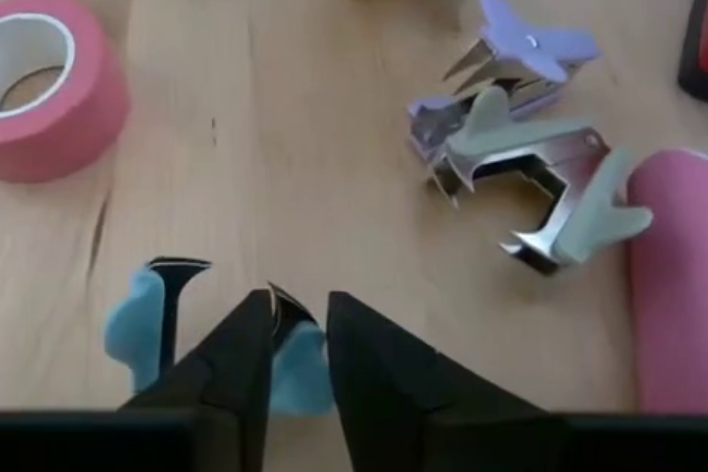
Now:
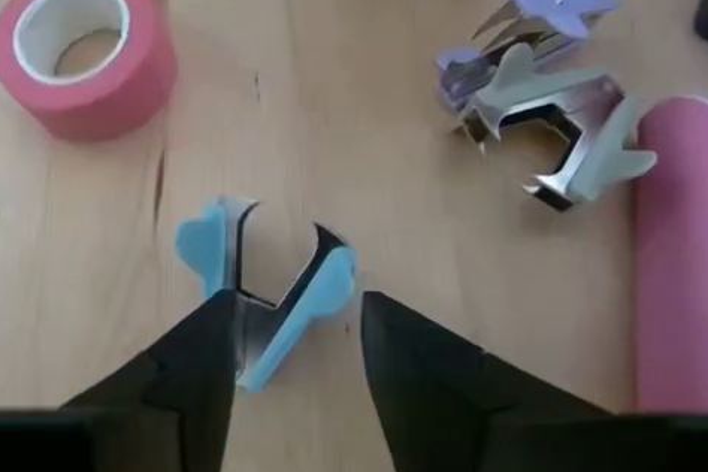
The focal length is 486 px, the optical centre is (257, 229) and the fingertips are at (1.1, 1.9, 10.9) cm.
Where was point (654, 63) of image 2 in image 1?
[640, 117]
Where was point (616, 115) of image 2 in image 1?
[603, 169]
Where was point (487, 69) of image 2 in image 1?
[461, 117]
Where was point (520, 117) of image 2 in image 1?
[496, 168]
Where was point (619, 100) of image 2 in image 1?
[605, 153]
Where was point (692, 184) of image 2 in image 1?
[690, 246]
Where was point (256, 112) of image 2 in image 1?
[211, 157]
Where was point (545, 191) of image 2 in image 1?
[528, 252]
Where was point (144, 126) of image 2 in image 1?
[87, 168]
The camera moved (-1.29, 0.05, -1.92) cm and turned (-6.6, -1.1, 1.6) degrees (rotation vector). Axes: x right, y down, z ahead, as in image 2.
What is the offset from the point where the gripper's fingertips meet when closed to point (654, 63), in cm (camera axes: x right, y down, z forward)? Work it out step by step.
In image 1: (640, 117)
Lens distortion: small
Without the rotation = (640, 117) rotated by (6.6, 1.1, -1.6) degrees = (665, 42)
Parallax in y = 42 - 63 = -21 px
Pixels from centre = 42 - 229 = -187 px
Depth = (focal length × move down - pixels from centre × move ahead) / parallax = (486 × 0.05 - (-187) × (-1.92)) / (-21) = (24.3 - 359.04) / (-21) = -334.74 / (-21) = 15.9 cm
Right of the camera ≈ 13.2 cm
Down from the camera ≈ -5.5 cm
From the fingertips = (right, down, depth) - fingertips = (13.2, -5.5, 15.9) - (1.1, 1.9, 10.9) = (12.1, -7.4, 5.0) cm
Between the fingers? no
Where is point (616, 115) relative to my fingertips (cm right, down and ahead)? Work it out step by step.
In image 1: (603, 169)
Lens distortion: small
Without the rotation = (603, 169) rotated by (6.6, 1.1, -1.6) degrees = (623, 100)
Parallax in y = 100 - 115 = -15 px
Pixels from centre = 100 - 229 = -129 px
Depth = (focal length × move down - pixels from centre × move ahead) / parallax = (486 × 0.05 - (-129) × (-1.92)) / (-15) = (24.3 - 247.68) / (-15) = -223.38 / (-15) = 14.9 cm
Right of the camera = (x - centre x) × depth / focal length = (616 - 257) × 14.9 / 486 = 11.0 cm
Down from the camera = (y - centre y) × depth / focal length = (115 - 229) × 14.9 / 486 = -3.5 cm
From the fingertips = (right, down, depth) - fingertips = (11.0, -3.5, 14.9) - (1.1, 1.9, 10.9) = (9.9, -5.4, 4.0) cm
Between the fingers? no
